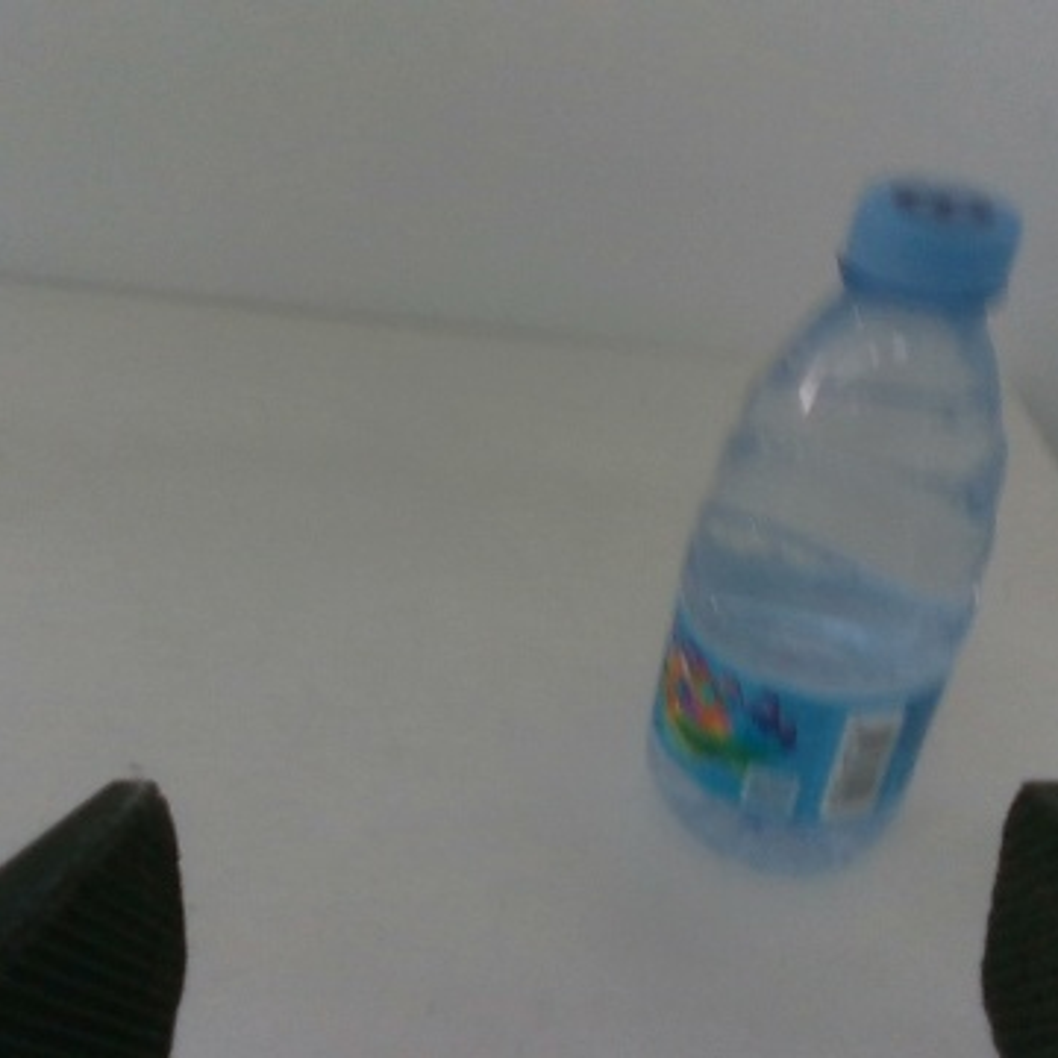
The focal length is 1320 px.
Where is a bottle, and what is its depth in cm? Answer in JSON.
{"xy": [839, 553], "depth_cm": 27.5}
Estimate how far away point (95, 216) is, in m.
0.55
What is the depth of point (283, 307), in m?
0.57
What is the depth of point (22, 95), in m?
0.53
